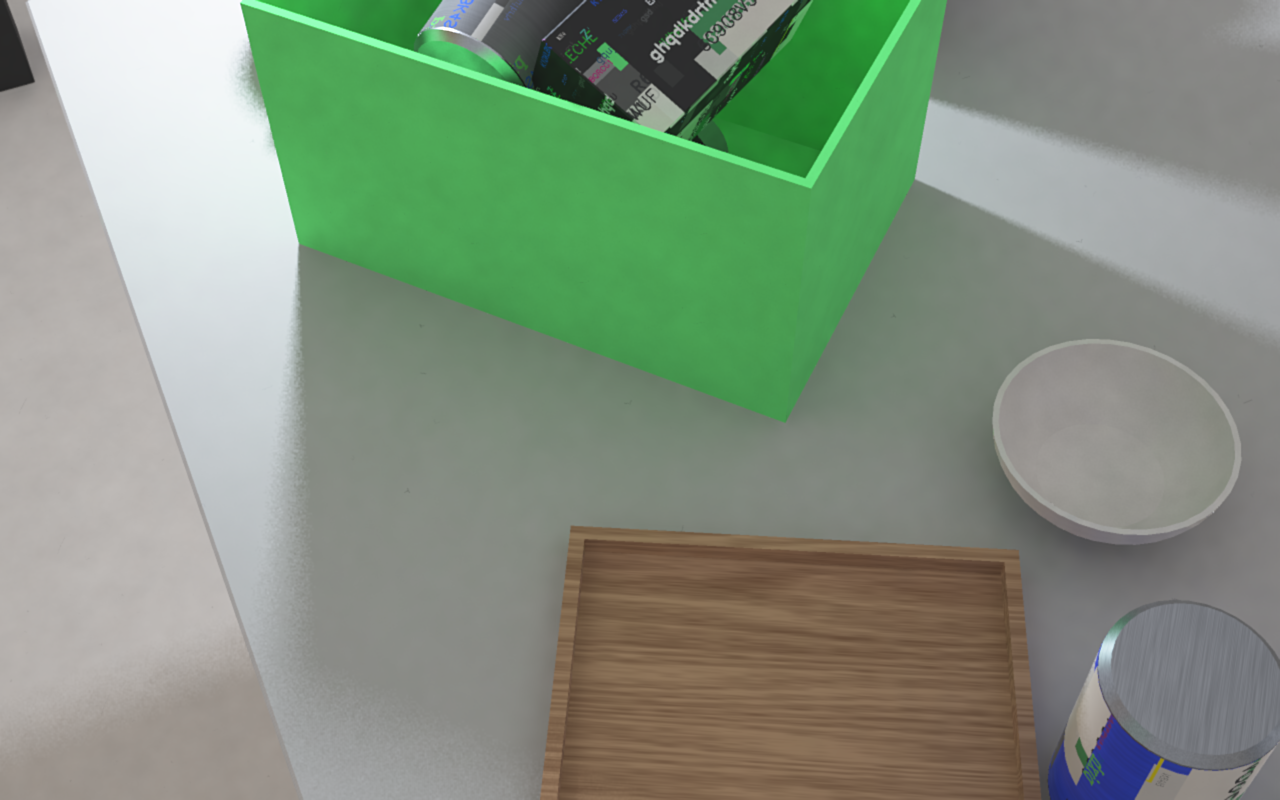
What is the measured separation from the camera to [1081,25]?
104.1 centimetres

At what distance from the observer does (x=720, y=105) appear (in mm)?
830

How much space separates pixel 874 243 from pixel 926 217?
0.163ft

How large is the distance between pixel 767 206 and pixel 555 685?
9.34 inches

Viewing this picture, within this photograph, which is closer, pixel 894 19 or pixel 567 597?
pixel 567 597

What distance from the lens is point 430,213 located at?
849mm

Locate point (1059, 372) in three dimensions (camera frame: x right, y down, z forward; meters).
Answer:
(0.216, -0.014, 0.833)

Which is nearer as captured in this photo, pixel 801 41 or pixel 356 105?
pixel 356 105

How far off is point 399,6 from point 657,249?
25.4 cm

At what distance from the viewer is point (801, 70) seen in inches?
36.50

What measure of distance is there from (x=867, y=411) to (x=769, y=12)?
0.697ft

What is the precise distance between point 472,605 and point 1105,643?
0.297 metres

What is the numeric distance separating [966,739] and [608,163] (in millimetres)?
310

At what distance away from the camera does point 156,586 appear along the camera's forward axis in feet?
5.643

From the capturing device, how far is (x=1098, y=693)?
63.5 cm

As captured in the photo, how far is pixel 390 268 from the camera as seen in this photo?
903 millimetres

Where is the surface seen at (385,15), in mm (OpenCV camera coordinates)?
(-144, -218, 918)

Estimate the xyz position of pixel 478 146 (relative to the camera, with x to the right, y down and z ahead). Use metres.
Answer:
(-0.079, -0.124, 0.791)

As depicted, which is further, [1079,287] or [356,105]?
[1079,287]

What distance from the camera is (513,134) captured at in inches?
30.43

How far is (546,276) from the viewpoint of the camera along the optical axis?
2.768ft
